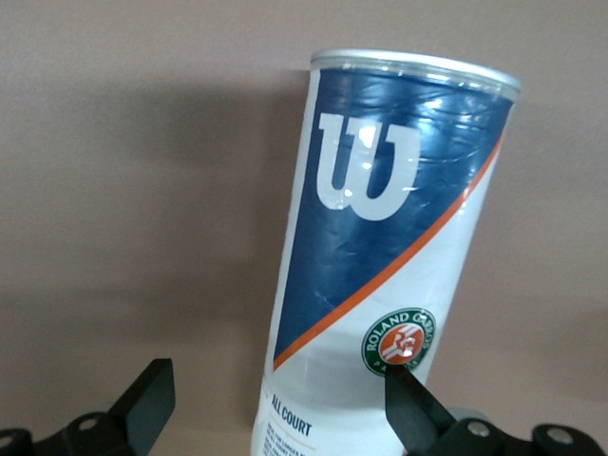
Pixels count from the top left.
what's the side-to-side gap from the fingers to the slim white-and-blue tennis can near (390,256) Maybe 38 mm right.
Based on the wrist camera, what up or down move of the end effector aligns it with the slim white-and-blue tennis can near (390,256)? 55 mm up in the wrist view.
